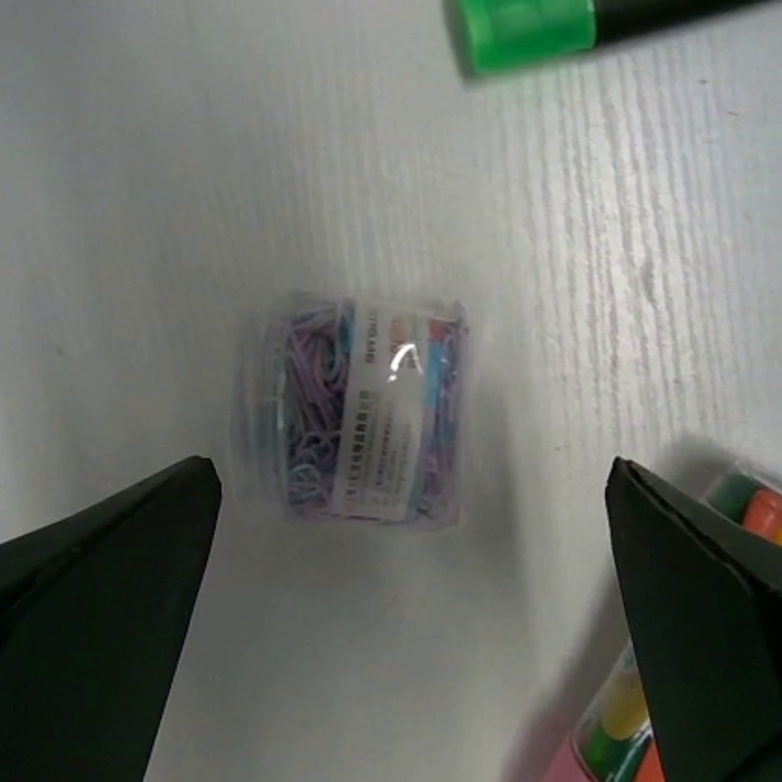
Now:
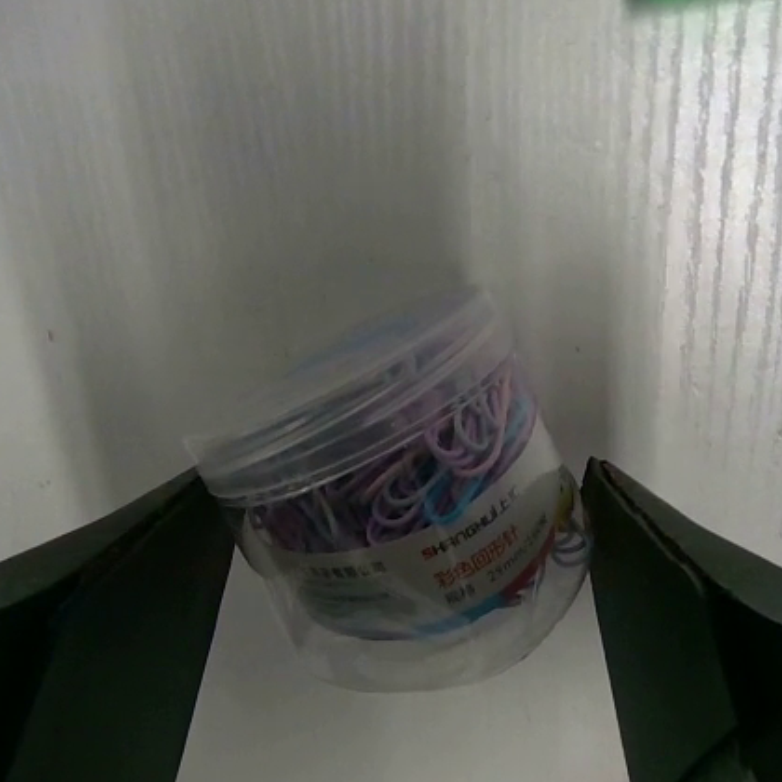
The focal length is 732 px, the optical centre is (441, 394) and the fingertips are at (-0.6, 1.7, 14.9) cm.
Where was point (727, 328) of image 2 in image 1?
[563, 291]
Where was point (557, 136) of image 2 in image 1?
[427, 169]
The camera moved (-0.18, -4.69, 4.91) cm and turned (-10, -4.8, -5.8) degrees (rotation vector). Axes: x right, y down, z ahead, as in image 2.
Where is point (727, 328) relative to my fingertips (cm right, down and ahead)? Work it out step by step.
Same point in image 1: (563, 291)
Lens distortion: small
With the camera's turn undone = (563, 291) rotated by (10, 4.8, 5.8) degrees = (651, 170)
Parallax in y = 170 - 328 = -158 px
Pixels from centre = 170 - 394 = -224 px
Depth = (focal length · move down - pixels from centre · move ahead) / parallax = (732 · (-4.69) - (-224) · 4.91) / (-158) = (-3433.08 - (-1099.84)) / (-158) = -2333.24 / (-158) = 14.8 cm
Right of the camera = (x - centre x) · depth / focal length = (727 - 441) · 14.8 / 732 = 5.8 cm
Down from the camera = (y - centre y) · depth / focal length = (328 - 394) · 14.8 / 732 = -1.3 cm
From the fingertips = (right, down, depth) - fingertips = (5.8, -1.3, 14.8) - (-0.6, 1.7, 14.9) = (6.4, -3.0, -0.1) cm
Between the fingers? no
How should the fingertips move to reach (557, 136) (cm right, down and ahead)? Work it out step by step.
Same point in image 1: (427, 169)
Lens distortion: small
With the camera's turn undone = (427, 169) rotated by (10, 4.8, 5.8) degrees = (521, 22)
Parallax in y = 22 - 136 = -114 px
Pixels from centre = 22 - 394 = -372 px
Depth = (focal length · move down - pixels from centre · move ahead) / parallax = (732 · (-4.69) - (-372) · 4.91) / (-114) = (-3433.08 - (-1826.52)) / (-114) = -1606.56 / (-114) = 14.1 cm
Right of the camera = (x - centre x) · depth / focal length = (557 - 441) · 14.1 / 732 = 2.2 cm
Down from the camera = (y - centre y) · depth / focal length = (136 - 394) · 14.1 / 732 = -5.0 cm
From the fingertips = (right, down, depth) - fingertips = (2.2, -5.0, 14.1) - (-0.6, 1.7, 14.9) = (2.8, -6.7, -0.8) cm
Between the fingers? no
